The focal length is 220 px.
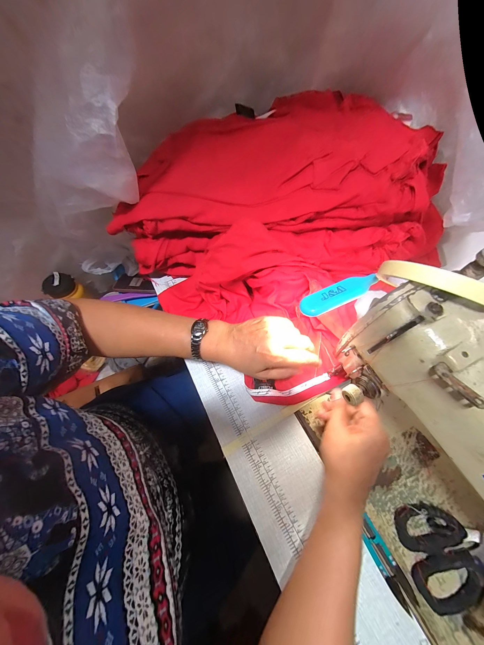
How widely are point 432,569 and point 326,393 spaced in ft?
0.685

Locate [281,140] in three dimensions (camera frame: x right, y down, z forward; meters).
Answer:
(0.068, -0.310, 0.373)

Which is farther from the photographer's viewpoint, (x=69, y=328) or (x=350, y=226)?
(x=350, y=226)

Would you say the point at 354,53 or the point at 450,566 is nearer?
the point at 450,566

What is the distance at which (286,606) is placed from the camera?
0.682 ft

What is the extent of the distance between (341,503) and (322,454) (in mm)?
48

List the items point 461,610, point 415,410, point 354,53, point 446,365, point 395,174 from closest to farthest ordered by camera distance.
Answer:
point 446,365 → point 415,410 → point 461,610 → point 395,174 → point 354,53

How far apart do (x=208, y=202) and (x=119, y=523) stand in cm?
42.3

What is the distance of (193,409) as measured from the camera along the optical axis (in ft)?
1.551

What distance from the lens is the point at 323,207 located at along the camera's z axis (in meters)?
0.346

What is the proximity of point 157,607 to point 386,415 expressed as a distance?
1.152ft

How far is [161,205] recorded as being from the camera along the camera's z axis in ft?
1.150

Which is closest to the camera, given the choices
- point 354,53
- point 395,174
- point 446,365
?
point 446,365

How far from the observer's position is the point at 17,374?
0.200m

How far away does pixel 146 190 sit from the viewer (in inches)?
14.10

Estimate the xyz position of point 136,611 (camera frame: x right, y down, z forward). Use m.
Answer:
(-0.090, 0.245, 0.186)

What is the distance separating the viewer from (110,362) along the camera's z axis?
69.4cm

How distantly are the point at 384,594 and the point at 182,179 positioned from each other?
616 mm

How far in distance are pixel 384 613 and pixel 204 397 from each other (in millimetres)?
305

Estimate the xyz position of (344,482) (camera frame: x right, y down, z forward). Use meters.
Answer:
(0.109, 0.169, 0.232)

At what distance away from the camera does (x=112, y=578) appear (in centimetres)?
18.7

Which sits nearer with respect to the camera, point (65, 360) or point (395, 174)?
point (65, 360)

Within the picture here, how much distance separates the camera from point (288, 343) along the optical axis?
0.274 meters
